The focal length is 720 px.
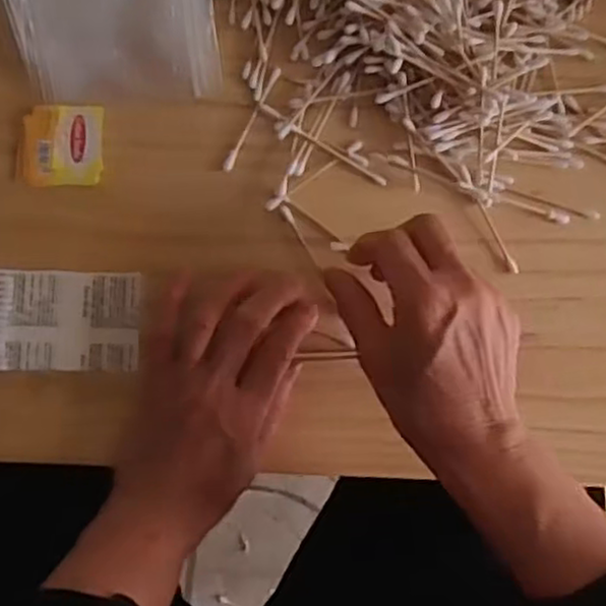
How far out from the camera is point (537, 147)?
0.444 metres

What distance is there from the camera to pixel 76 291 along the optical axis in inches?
16.38

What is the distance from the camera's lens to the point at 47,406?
41.6 cm

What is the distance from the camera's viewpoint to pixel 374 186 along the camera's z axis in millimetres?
437

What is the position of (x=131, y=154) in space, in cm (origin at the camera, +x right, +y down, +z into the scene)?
(-10.2, -8.9, 41.5)

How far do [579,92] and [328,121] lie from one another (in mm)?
153

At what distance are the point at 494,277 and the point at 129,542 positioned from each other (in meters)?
0.251

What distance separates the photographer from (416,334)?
35.0 cm

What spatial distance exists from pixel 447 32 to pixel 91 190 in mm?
225

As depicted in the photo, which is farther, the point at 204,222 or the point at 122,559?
the point at 204,222

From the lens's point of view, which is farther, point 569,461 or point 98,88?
point 569,461

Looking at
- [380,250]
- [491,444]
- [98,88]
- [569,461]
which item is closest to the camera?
[491,444]

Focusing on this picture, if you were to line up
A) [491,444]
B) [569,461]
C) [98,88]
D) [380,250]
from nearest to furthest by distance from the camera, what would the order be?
1. [491,444]
2. [380,250]
3. [98,88]
4. [569,461]

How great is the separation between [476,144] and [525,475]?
0.192 m

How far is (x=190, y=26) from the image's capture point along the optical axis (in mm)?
407

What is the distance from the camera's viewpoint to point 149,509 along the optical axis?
37.5 cm

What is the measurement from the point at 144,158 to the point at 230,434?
0.166 metres

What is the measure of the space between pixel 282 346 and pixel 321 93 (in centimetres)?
15.4

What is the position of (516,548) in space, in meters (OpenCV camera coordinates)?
(0.089, 0.102, 0.332)

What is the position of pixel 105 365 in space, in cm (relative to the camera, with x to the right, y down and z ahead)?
(-11.5, 3.6, 41.7)

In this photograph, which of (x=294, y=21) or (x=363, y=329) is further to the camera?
(x=294, y=21)

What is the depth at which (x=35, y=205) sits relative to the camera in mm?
411

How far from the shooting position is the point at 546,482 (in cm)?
33.9
